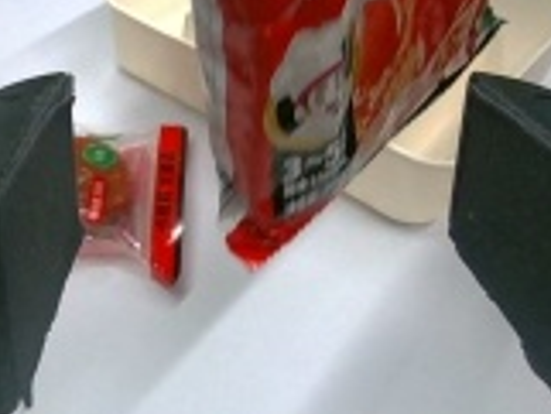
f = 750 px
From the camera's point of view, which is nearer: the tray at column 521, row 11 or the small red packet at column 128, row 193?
The small red packet

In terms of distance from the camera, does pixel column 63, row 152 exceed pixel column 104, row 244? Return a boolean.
False

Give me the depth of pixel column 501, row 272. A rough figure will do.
About 10 centimetres

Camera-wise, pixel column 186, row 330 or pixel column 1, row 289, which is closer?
Pixel column 1, row 289

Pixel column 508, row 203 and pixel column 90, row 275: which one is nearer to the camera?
Pixel column 508, row 203

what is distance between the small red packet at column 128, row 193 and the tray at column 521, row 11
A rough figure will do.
About 24 centimetres

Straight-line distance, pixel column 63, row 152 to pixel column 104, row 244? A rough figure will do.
About 24 centimetres

